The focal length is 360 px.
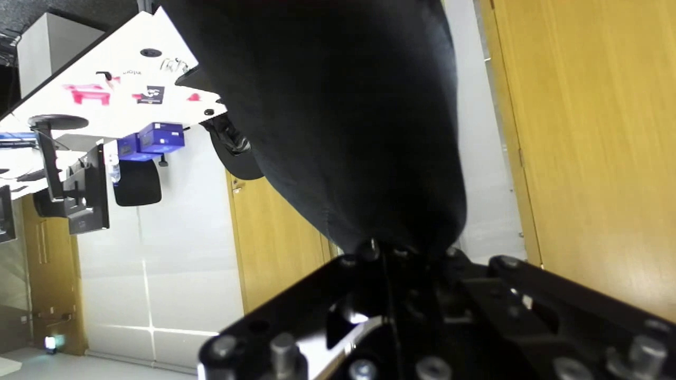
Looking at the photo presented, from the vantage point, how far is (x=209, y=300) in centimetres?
364.7

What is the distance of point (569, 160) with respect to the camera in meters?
1.973

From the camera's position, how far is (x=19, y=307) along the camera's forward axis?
19.253ft

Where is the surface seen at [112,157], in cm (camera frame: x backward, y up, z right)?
(-229.4, 20.3, -139.5)

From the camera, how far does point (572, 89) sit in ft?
6.419

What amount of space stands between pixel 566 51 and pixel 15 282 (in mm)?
7872

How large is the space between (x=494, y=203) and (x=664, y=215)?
78.6 centimetres

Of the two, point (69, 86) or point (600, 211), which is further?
point (600, 211)

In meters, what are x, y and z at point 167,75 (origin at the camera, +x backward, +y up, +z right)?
(-1.392, 0.441, -0.637)

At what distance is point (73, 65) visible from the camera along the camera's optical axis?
1272 mm

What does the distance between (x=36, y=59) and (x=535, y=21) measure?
282.8cm

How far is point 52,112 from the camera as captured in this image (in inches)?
62.31

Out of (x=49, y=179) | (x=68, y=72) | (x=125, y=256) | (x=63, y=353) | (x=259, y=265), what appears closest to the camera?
(x=68, y=72)

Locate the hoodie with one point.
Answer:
[348,121]

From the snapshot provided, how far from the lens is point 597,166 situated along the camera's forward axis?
6.262 ft

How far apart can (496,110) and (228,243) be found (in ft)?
8.437

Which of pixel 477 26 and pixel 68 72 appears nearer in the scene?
pixel 68 72

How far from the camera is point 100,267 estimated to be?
4.756 m
